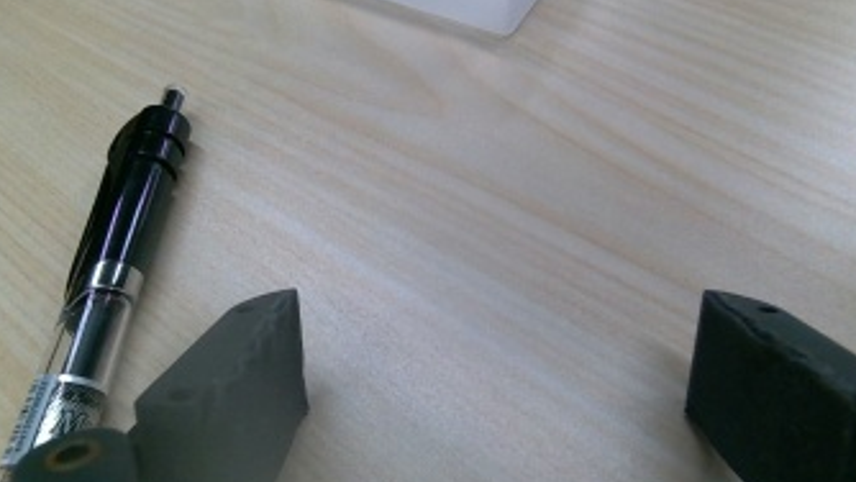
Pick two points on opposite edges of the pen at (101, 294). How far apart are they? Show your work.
Real span ≈ 1.3 cm
Endpoints: (68, 283), (130, 305)
Span in the image = √((130 − 68)² + (305 − 283)²) = 66 px
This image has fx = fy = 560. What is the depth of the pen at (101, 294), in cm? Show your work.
Depth = focal length × real span / span in the image = 560 × 1.3 / 66 = 11.0 cm
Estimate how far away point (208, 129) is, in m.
0.140
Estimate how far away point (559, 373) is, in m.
0.108
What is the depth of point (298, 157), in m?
0.135
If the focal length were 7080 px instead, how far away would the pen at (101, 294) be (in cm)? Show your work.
Depth = focal length × real span / span in the image = 7080 × 1.3 / 66 = 139.5 cm
